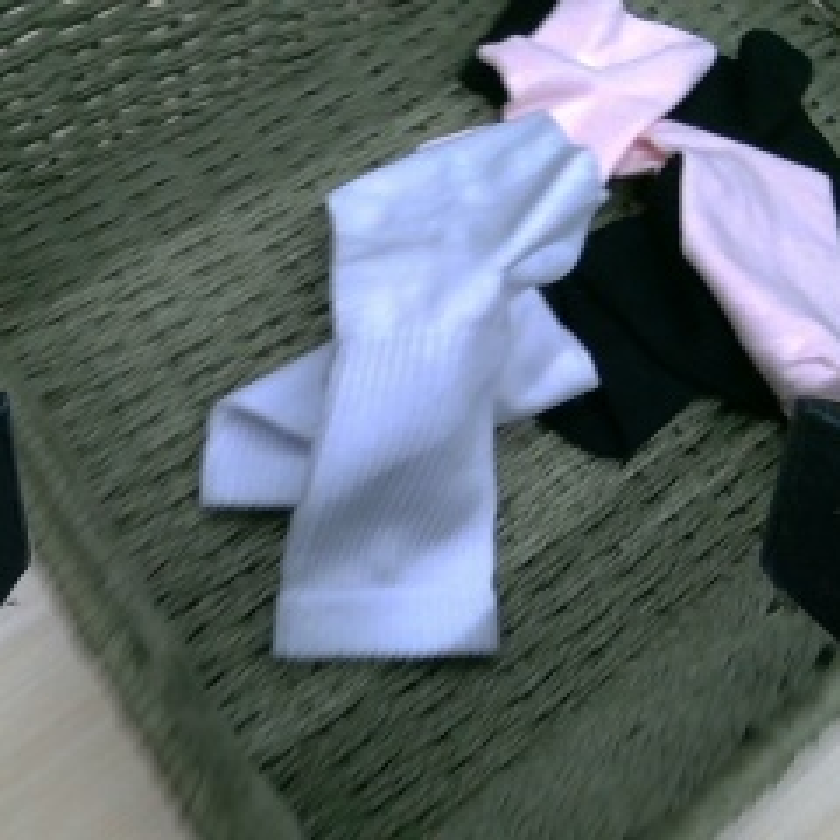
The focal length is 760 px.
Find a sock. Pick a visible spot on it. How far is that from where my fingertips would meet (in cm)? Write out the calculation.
Where the fingertips would meet: pixel (410, 434), depth: about 11.2 cm
Sock: pixel (460, 222), depth: about 23.2 cm
Ahead = object depth - fingertip depth = 23.2 - 11.2 = 12.0 cm
Right of the fingertips: about 2.6 cm
Down from the fingertips: about -6.3 cm
Total distance = sqrt(ahead^2 + right^2 + down^2) = sqrt(12.0^2 + 2.6^2 + (-6.3)^2) = 13.8 cm
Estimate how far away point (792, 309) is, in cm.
24.6
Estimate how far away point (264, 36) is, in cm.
28.5
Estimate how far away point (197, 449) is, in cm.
25.5
